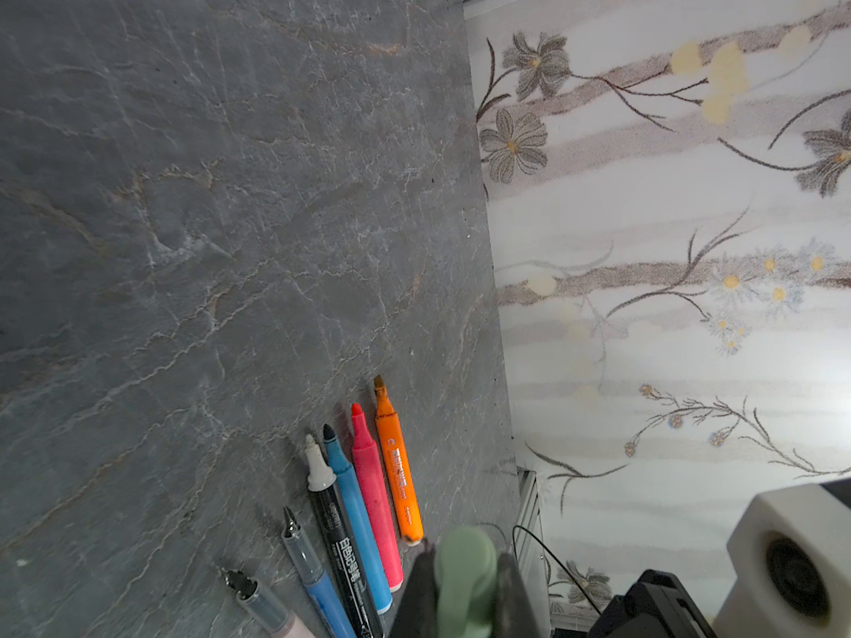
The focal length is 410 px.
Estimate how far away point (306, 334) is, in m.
0.22
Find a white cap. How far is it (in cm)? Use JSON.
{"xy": [320, 478], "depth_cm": 21.3}
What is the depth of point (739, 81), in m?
0.52
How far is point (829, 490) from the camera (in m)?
0.11
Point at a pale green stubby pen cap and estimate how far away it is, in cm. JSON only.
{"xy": [467, 557], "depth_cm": 8.0}
